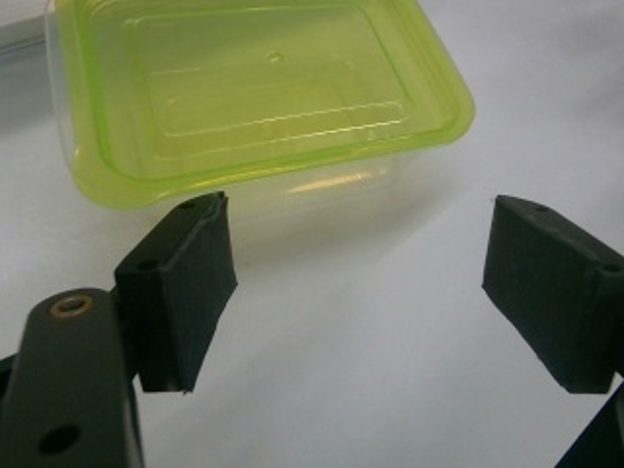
If you stretched a string from the box at pixel (252, 92) straight to pixel (601, 190), how long would it be, in inches? A rough figure will do.

8

Please report the distance between the lens and the box at pixel (252, 92). In inches, please. A rough figure will do.

9

Can you tell how much farther the camera is from pixel (601, 190) than from pixel (396, 447), in inches? A rough figure will do.

3

Would you say pixel (172, 428) or pixel (375, 184) is farther from the camera?

pixel (375, 184)

What's the length of the vector from pixel (266, 441) to pixel (396, 447), in inches? A rough figure will do.

2

I'd like the distance from the camera to pixel (12, 110). In inches, please. A rough figure will do.

8

